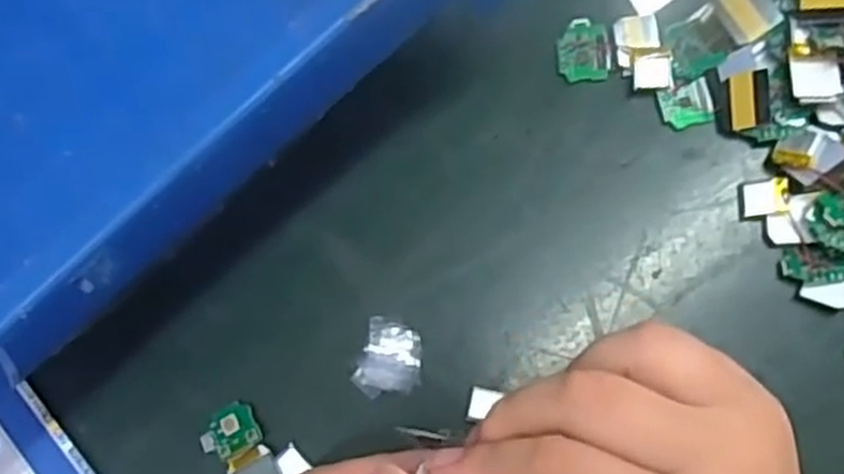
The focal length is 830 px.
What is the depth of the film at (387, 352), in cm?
34.2
